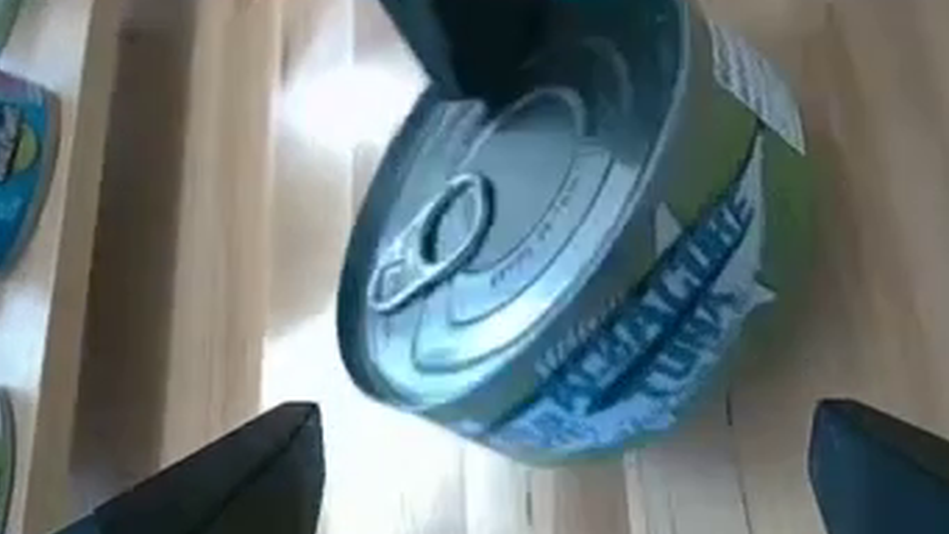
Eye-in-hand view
how far left right up down to get on the green-labelled albacore tuna tin at x=580, y=240
[mm] Shift 2 millimetres to the right and 19 millimetres up.
Along the gripper's forward direction, how far do the fingertips have left to the green-labelled albacore tuna tin at x=580, y=240 (mm)? Around 24 millimetres forward.
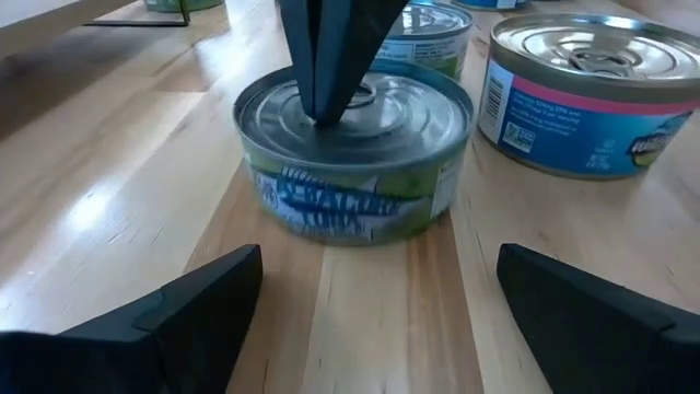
how far left right up down to get on the green-label tuna tin at x=356, y=178
[mm] Shift 9 millimetres to the left and 27 millimetres up.
Along the gripper's forward direction, how far do the fingertips have left to the lid at x=401, y=125 (mm)? Around 20 millimetres forward.
